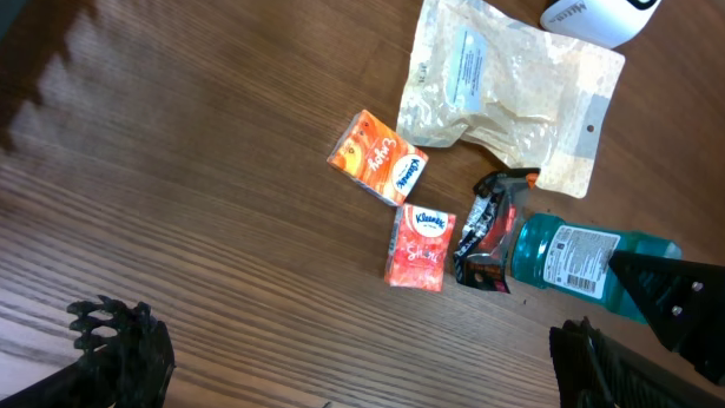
The surface at (521, 103) is at a depth of 36.7cm.
The actual distance between the surface at (173, 183) and the surface at (500, 363) is close to 37.4cm.
The surface at (440, 35) and the surface at (674, 341) are 29.7cm apart.
